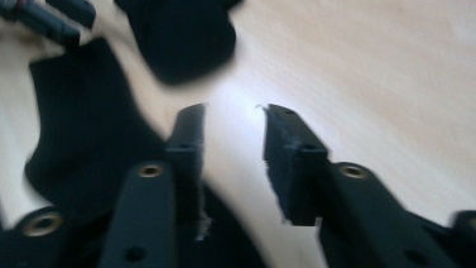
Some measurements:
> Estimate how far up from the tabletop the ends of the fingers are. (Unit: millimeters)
71 millimeters
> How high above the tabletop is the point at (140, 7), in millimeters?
17 millimeters
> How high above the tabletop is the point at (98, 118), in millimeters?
0 millimeters
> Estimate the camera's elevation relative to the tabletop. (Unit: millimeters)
169 millimeters
